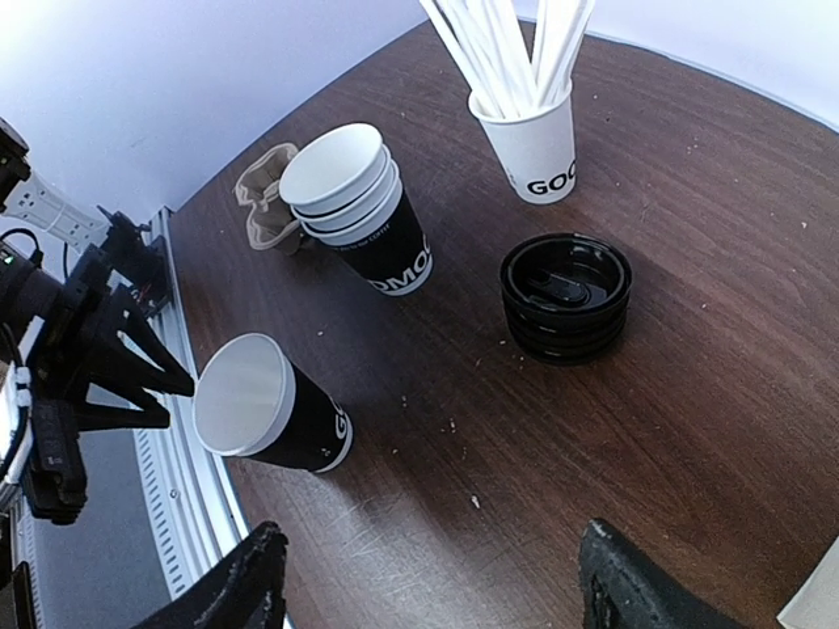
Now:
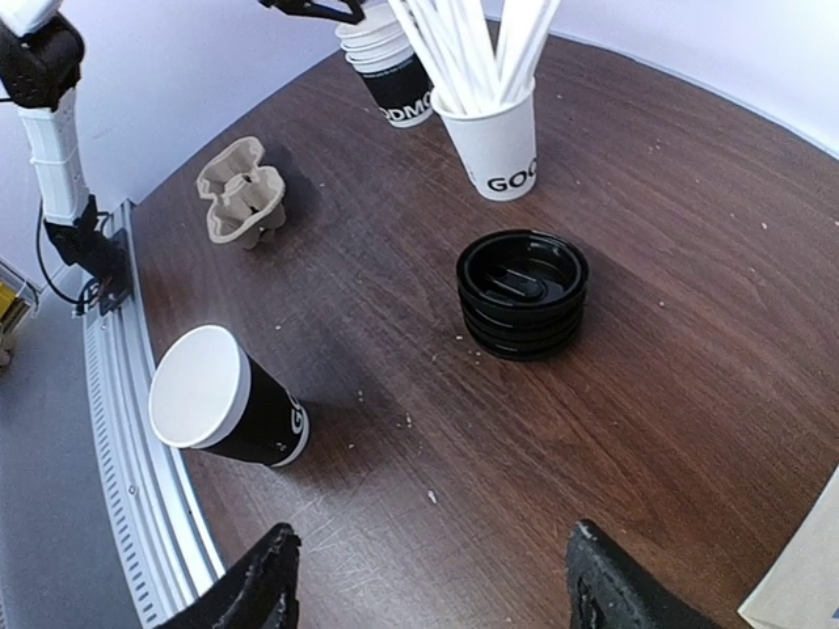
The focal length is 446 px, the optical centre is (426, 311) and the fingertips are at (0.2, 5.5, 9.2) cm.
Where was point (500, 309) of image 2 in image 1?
[543, 314]
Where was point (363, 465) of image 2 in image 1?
[407, 471]
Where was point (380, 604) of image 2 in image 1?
[422, 609]
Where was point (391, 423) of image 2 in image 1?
[435, 429]
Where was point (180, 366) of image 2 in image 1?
[223, 373]
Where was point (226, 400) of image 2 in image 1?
[271, 407]
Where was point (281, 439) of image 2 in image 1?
[325, 445]
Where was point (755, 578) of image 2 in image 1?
[796, 585]
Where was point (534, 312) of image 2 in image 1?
[577, 317]
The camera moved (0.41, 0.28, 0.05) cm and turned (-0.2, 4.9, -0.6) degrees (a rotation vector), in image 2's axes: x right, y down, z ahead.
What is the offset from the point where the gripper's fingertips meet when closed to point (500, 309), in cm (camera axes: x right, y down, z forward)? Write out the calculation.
In image 1: (543, 314)
Lens distortion: small
Corrected for the turn = (543, 314) rotated by (0.2, -4.9, 0.6) degrees = (503, 313)
Shift in y = 313 - 309 = 4 px, too small to triangulate
Estimated depth ≈ 27.4 cm
Right of the camera = (x - centre x) · depth / focal length = (500 - 426) · 27.4 / 446 = 4.5 cm
Down from the camera = (y - centre y) · depth / focal length = (309 - 311) · 27.4 / 446 = -0.1 cm
Offset = (right, down, depth) - fingertips = (4.5, -0.1, 27.4) - (0.2, 5.5, 9.2) = (4.3, -5.6, 18.2) cm
Is that point where the fingertips would close? no
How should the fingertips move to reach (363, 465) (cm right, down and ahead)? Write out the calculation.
In image 1: (407, 471)
Lens distortion: small
Corrected for the turn = (407, 471) rotated by (0.2, -4.9, 0.6) degrees = (367, 470)
Shift in y = 470 - 465 = 5 px, too small to triangulate
Estimated depth ≈ 31.8 cm
Right of the camera ≈ -4.7 cm
Down from the camera ≈ 11.6 cm
Offset = (right, down, depth) - fingertips = (-4.7, 11.6, 31.8) - (0.2, 5.5, 9.2) = (-4.9, 6.1, 22.6) cm
Is that point where the fingertips would close? no
